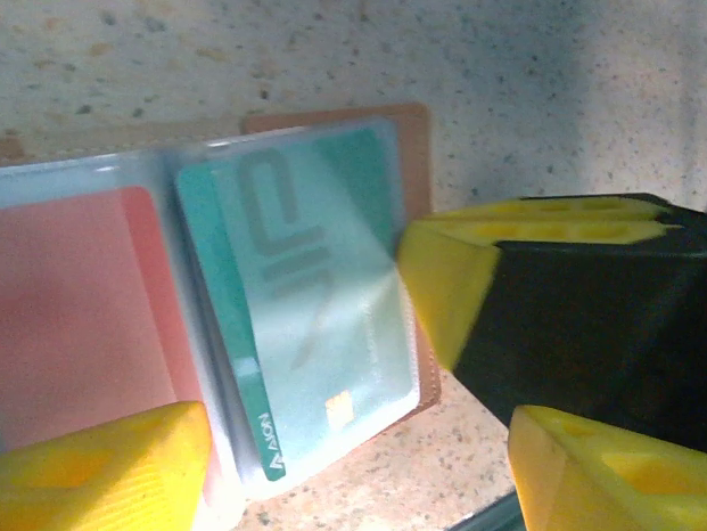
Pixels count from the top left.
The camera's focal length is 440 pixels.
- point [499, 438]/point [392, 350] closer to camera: point [392, 350]
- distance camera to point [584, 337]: 0.09 meters
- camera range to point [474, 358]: 0.11 meters
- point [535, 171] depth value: 0.18 meters
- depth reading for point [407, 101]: 0.14 meters
